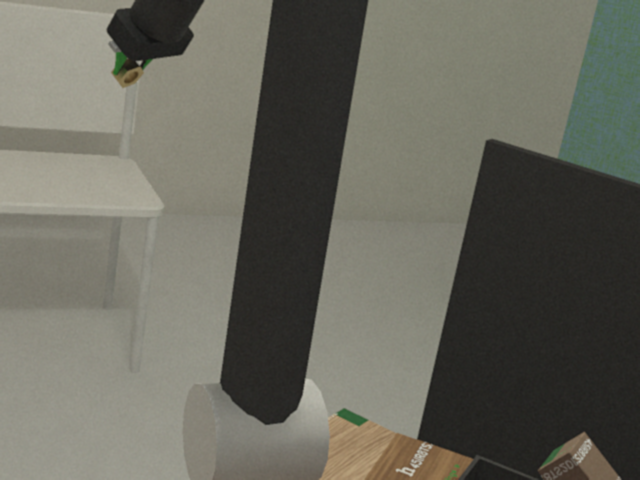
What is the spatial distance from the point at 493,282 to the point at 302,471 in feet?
2.08

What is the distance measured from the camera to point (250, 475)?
0.81m

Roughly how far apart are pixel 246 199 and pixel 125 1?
291.4cm

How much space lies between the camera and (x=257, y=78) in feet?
12.46

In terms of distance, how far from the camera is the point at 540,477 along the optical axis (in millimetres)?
1413

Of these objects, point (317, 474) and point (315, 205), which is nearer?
point (315, 205)

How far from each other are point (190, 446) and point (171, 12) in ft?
1.71

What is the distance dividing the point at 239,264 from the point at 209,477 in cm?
16.7

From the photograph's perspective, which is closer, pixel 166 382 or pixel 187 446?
pixel 187 446

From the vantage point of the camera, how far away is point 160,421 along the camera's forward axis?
2.49m

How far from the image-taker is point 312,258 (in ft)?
2.53

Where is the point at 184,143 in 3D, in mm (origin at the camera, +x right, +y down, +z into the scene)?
(-496, -353, 3788)

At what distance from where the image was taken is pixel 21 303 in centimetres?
296.0

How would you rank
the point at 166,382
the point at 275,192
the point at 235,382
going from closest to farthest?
the point at 275,192
the point at 235,382
the point at 166,382

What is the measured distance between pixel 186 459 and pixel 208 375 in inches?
75.25

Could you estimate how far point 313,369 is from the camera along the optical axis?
2882 millimetres

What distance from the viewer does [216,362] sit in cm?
282.4

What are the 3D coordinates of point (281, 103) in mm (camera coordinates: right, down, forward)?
(-27, -96, 731)

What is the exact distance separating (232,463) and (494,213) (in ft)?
2.25

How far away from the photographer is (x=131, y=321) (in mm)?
2971

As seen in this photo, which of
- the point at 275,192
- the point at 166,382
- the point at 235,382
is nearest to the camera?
the point at 275,192

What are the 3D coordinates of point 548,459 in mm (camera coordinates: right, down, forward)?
(195, 188, 884)
